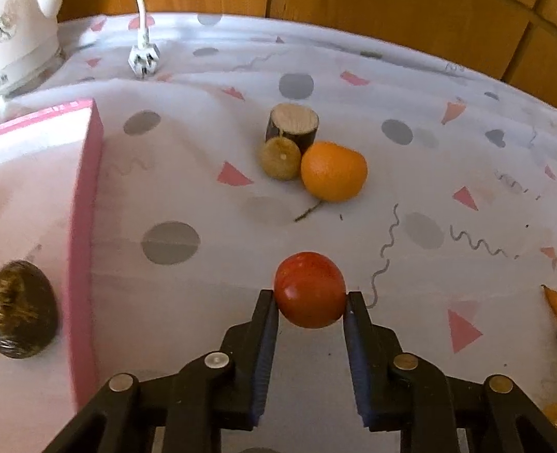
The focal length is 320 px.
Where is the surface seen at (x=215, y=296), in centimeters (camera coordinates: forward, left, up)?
(14.7, 3.0, -3.3)

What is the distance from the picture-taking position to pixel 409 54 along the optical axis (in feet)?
1.195

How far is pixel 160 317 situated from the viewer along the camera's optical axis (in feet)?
0.445

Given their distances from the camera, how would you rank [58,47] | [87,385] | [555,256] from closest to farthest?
[87,385] → [555,256] → [58,47]

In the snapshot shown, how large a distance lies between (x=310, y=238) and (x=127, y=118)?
0.565 ft

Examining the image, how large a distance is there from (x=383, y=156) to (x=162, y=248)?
178 millimetres

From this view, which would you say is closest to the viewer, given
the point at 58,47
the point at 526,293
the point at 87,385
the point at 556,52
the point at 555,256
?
the point at 87,385

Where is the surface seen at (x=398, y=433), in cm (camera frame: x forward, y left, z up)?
(11.3, -5.1, -9.3)

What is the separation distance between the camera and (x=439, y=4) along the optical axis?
0.316m

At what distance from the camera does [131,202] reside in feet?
0.571

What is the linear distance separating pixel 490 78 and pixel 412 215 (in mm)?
376

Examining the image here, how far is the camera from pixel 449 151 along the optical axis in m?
0.262

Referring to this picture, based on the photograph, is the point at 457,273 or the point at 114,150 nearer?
the point at 457,273

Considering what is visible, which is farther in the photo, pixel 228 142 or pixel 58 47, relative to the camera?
pixel 58 47

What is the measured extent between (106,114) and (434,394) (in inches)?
10.76

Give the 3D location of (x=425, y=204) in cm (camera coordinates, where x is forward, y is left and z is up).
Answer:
(21.3, -10.6, 1.5)

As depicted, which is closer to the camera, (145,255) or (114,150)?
(145,255)

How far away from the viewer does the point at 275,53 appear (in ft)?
1.058

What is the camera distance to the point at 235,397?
0.225 ft

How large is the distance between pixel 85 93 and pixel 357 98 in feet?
0.824

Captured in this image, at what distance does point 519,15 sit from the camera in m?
0.295

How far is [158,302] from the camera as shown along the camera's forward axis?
140 mm

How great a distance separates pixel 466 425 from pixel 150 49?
0.351 meters
